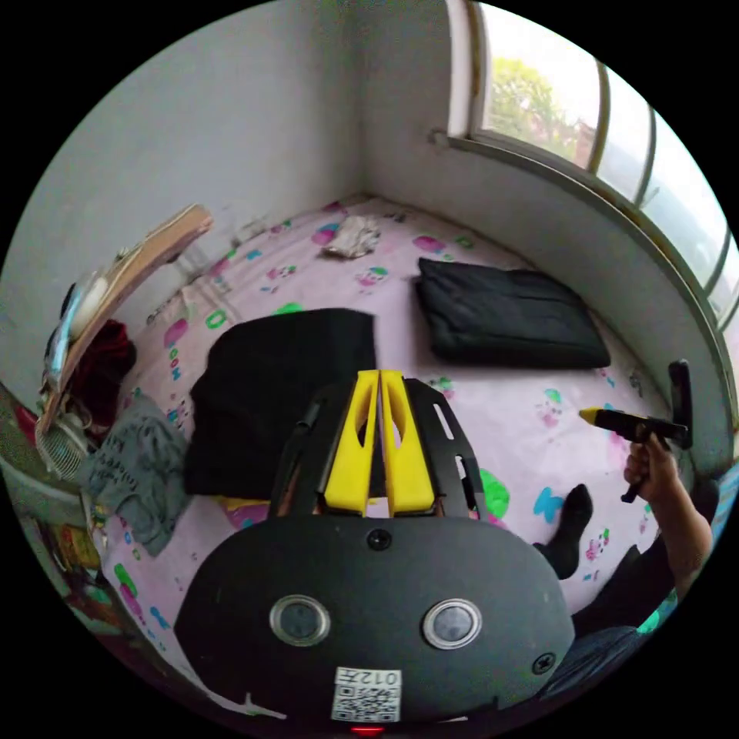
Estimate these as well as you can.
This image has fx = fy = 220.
Input: Find the real distance, not the image one, between the surface at (467, 193) and the surface at (329, 240). Measure in inches.
Output: 27.8 in
Input: Find the real distance, not the image one, between the surface at (407, 332) and the surface at (292, 304). Measure in inches.
Output: 15.8 in
Input: Find the real distance, not the image one, between the surface at (544, 313) and the surface at (341, 212). Measure in inches.
Output: 44.4 in
Input: Check whether the surface at (329, 240) lies at a greater depth than the surface at (407, 332). True or false?
Output: true
Input: i need the depth for the surface at (467, 193)
Measure in inches.
Output: 29.5 in
Input: please estimate depth for the surface at (543, 456)
Measure in inches.
Output: 17.0 in
Input: quick check: the surface at (341, 212) or the surface at (292, 304) closer to cam?
Output: the surface at (292, 304)
Input: Along the viewing direction, how far away is the surface at (544, 313), in inches?
Output: 21.6 in
